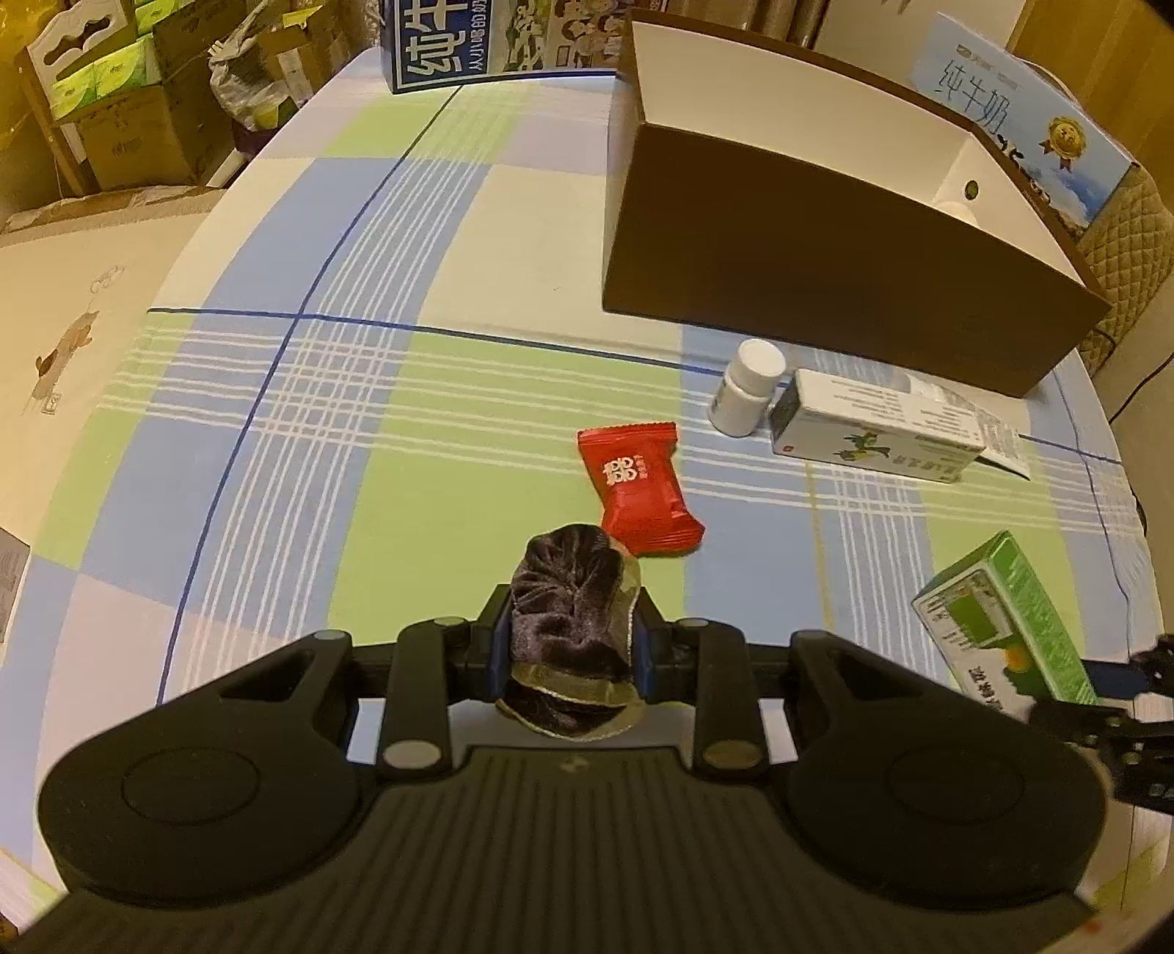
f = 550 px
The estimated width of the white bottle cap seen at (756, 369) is 24 mm.
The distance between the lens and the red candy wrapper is 236 mm.
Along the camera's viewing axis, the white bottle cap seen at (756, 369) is 240 mm out.
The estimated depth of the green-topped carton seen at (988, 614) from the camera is 191 mm.
